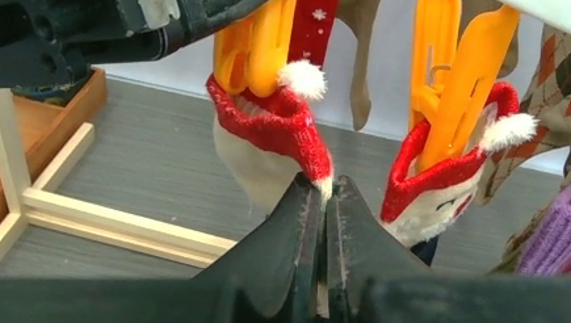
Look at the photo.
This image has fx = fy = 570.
Where in the image can you see a matching red-and-white sock?
Answer: (440, 177)
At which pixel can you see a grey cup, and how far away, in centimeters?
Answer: Not in view
